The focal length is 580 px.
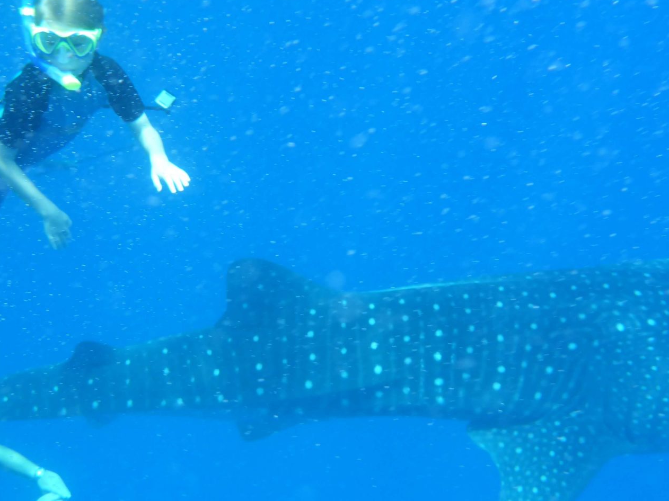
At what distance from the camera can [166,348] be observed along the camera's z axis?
584 centimetres

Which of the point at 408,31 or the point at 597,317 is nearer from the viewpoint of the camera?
the point at 597,317

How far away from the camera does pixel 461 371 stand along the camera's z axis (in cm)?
562

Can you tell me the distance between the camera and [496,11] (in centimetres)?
1689

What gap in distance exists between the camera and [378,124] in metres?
15.2

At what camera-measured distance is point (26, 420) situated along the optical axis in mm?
6058

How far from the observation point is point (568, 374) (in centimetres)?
580

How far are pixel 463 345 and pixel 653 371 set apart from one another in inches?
74.0

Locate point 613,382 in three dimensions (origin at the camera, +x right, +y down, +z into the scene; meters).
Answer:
(2.69, 1.28, 5.81)

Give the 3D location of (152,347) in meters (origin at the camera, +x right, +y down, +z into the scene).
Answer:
(-1.89, 1.01, 5.89)

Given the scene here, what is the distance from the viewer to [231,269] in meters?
5.66

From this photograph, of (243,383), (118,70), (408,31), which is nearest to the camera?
(118,70)

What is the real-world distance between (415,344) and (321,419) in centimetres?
128

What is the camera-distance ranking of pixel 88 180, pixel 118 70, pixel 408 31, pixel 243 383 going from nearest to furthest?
pixel 118 70 → pixel 243 383 → pixel 88 180 → pixel 408 31

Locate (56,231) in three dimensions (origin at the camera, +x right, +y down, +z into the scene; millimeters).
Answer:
(-2113, -146, 4287)

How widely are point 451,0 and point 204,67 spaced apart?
23.2 feet

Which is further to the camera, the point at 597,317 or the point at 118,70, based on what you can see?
the point at 597,317

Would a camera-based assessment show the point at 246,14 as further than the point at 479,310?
Yes

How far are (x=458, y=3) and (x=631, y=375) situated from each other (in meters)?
12.9

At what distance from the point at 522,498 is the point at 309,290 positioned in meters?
2.85

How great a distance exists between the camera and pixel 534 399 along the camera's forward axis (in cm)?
581

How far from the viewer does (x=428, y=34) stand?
53.4ft

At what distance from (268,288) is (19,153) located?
8.31ft
